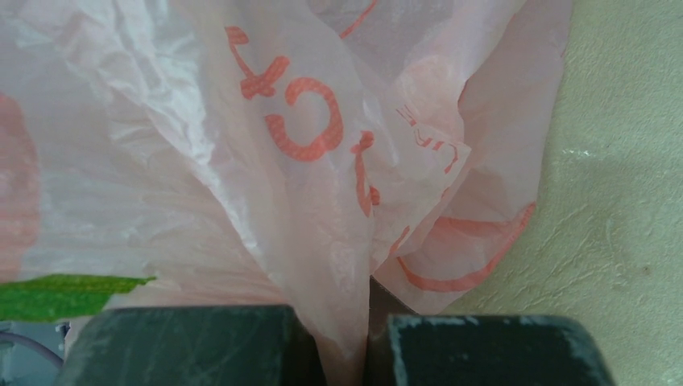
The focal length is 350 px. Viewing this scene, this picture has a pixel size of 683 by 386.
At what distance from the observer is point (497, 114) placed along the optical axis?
157 mm

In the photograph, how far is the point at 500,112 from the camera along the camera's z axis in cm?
15.7

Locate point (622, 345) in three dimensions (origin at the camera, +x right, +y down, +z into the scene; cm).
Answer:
(11.4, 6.1, 14.3)

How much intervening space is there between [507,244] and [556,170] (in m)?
0.04

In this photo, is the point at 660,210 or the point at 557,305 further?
the point at 557,305

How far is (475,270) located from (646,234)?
6.9cm

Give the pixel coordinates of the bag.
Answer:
[338, 241]

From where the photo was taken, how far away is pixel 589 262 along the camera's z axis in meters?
0.15

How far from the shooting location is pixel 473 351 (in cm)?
3.1

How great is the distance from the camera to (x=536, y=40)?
15.6 cm

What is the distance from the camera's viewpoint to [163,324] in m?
0.03

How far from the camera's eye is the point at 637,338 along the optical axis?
0.14 m

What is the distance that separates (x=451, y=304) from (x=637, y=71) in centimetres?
13.1

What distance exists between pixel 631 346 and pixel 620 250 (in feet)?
0.13

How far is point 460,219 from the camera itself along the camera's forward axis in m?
0.17

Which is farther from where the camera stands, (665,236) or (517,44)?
(517,44)

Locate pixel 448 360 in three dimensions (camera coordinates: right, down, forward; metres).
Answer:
(0.009, 0.014, 0.030)
